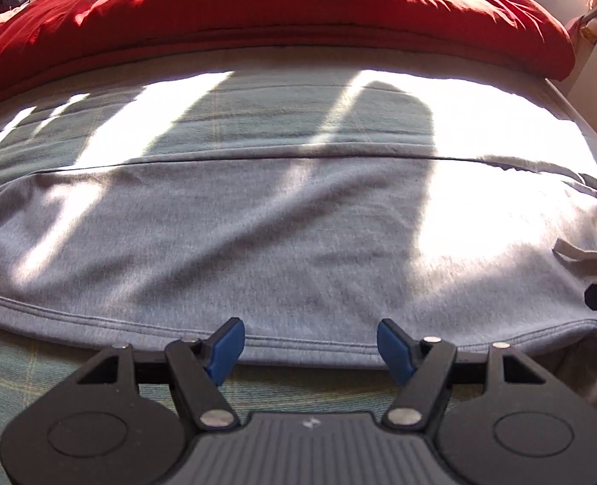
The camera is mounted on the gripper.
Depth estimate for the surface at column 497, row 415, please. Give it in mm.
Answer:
52 millimeters
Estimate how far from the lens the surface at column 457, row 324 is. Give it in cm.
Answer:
20.6 centimeters
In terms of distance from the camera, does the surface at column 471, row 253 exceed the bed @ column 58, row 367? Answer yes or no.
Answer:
yes
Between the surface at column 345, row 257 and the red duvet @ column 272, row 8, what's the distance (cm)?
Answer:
44.5 centimeters
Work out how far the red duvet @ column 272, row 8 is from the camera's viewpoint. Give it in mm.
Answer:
422 millimeters
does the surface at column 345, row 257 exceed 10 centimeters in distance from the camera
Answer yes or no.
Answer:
yes
